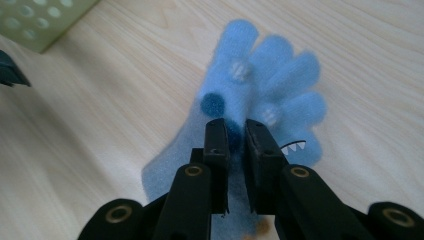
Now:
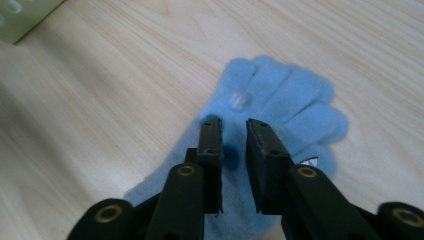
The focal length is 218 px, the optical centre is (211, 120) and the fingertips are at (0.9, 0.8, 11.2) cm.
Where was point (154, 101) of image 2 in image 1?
[155, 100]
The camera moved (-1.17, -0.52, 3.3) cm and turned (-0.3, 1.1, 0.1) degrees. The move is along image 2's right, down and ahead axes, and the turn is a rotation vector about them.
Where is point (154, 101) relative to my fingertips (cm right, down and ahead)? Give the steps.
Same point in image 1: (155, 100)
Lens distortion: small
Without the rotation = (155, 100) rotated by (0.3, -1.1, -0.1) degrees = (150, 99)
Parallax in x = 150 - 154 = -4 px, too small to triangulate
Depth ≈ 15.7 cm
Right of the camera = (x - centre x) * depth / focal length = (154 - 211) * 15.7 / 218 = -4.1 cm
Down from the camera = (y - centre y) * depth / focal length = (101 - 120) * 15.7 / 218 = -1.4 cm
Offset = (right, down, depth) - fingertips = (-4.1, -1.4, 15.7) - (0.9, 0.8, 11.2) = (-5.0, -2.2, 4.5) cm
Would the fingertips close on that exact spot? no
